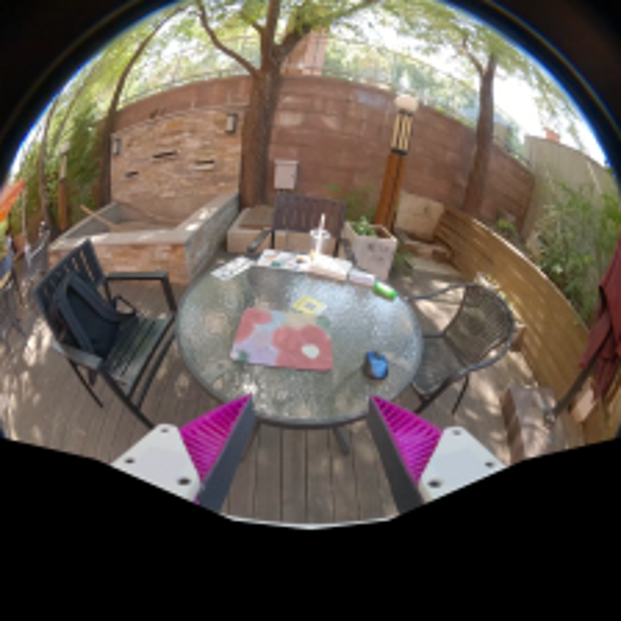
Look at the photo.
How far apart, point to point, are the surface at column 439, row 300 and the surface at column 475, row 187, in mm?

2077 millimetres

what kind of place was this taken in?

an outdoor patio with wooden decking

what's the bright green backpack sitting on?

the backpack is dark, not green; it's on a chair

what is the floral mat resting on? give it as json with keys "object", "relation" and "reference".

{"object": "floral mat", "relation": "on", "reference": "glass table"}

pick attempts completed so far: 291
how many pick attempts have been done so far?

291 pick attempts have been completed so far.

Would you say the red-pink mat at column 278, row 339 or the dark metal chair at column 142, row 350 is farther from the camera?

the dark metal chair

